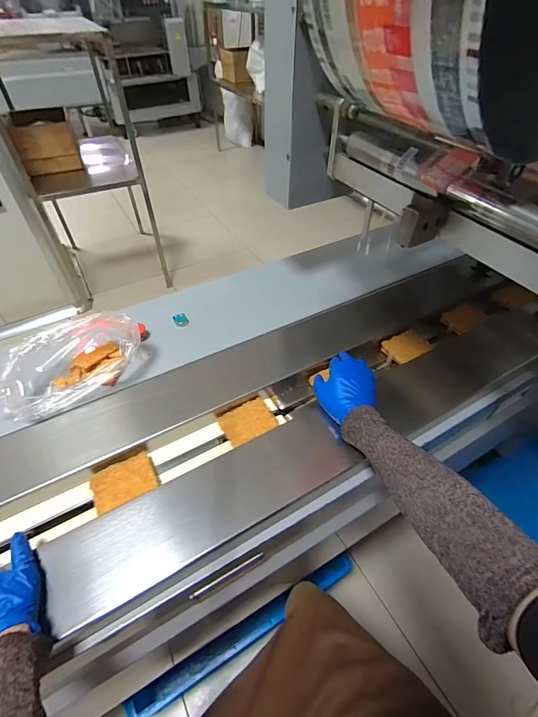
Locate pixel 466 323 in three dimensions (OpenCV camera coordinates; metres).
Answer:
(0.441, -0.078, 0.789)

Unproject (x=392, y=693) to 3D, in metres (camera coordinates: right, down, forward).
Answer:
(0.171, 0.462, 0.487)

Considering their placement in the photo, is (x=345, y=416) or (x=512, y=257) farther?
(x=345, y=416)

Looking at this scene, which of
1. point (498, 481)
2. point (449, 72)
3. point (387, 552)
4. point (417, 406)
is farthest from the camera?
point (498, 481)

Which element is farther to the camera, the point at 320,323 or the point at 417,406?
the point at 320,323

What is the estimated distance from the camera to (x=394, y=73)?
1.042 ft

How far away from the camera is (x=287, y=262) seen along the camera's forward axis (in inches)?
41.35

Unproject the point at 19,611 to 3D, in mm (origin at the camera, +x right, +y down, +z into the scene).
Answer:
(-274, 279, 390)

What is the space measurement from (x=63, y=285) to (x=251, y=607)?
1.782 m

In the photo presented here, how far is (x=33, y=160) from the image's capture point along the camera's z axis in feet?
5.519

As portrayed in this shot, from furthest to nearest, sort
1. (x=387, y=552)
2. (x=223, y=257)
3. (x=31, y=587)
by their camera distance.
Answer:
(x=223, y=257)
(x=387, y=552)
(x=31, y=587)

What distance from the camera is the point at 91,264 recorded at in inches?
99.52

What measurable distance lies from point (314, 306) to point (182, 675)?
111.6 centimetres

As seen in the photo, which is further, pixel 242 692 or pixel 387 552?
pixel 387 552

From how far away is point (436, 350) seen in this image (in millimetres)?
923

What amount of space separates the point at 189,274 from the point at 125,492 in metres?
2.048

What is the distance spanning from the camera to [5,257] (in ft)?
5.630

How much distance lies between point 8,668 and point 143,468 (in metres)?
0.258

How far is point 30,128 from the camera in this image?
1617 millimetres

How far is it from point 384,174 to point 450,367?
547 mm

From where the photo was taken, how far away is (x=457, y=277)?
1005 mm

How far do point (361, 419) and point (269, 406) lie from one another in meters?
0.202

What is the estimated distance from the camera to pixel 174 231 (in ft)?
8.000
